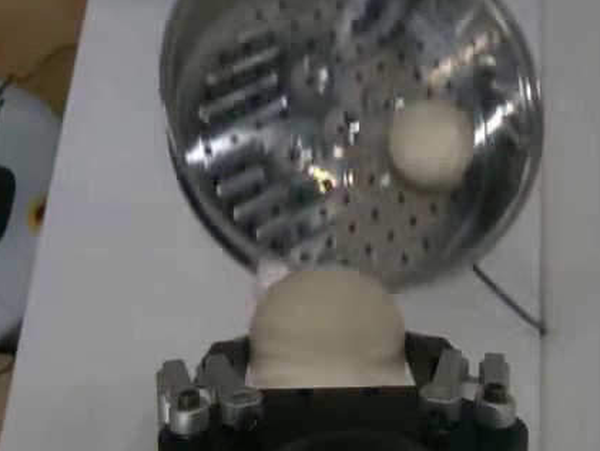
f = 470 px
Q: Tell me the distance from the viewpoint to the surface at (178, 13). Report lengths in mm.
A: 343 millimetres
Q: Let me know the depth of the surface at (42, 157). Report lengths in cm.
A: 101.1 centimetres
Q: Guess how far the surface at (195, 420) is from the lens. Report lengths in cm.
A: 14.4 centimetres
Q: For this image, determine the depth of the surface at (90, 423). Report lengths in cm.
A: 47.2 centimetres
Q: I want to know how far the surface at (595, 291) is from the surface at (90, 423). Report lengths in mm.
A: 588 millimetres
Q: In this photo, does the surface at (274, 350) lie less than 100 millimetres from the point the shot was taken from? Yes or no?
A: no
